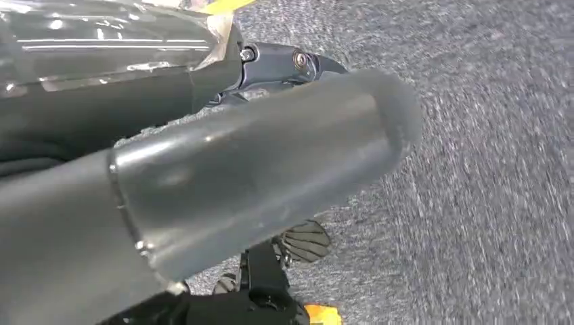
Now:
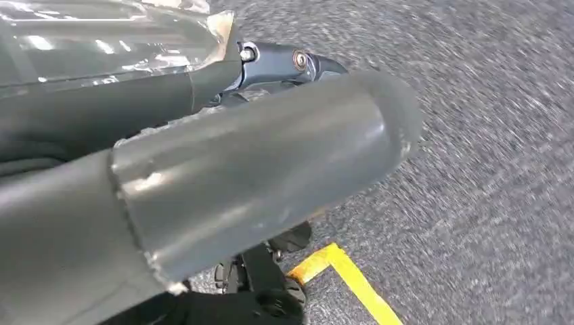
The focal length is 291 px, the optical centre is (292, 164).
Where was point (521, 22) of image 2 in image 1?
[536, 12]
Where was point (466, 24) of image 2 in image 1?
[478, 17]
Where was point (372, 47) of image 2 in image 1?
[381, 44]
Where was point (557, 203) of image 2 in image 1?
out of view
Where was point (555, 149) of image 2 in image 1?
out of view
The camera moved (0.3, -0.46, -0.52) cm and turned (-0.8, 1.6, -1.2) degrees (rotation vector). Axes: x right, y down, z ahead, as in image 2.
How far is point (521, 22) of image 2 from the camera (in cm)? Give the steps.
Match in image 1: (536, 12)
Lens distortion: small
With the camera's turn undone = (536, 12) rotated by (0.8, -1.6, 1.2) degrees = (527, 15)
Parallax in y = 15 - 22 = -7 px, too small to triangulate
Depth: about 36.6 cm
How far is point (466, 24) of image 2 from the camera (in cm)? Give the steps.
Match in image 1: (478, 17)
Lens distortion: small
With the camera's turn undone = (478, 17) rotated by (0.8, -1.6, 1.2) degrees = (471, 18)
Parallax in y = 18 - 24 = -6 px, too small to triangulate
Depth: about 37.9 cm
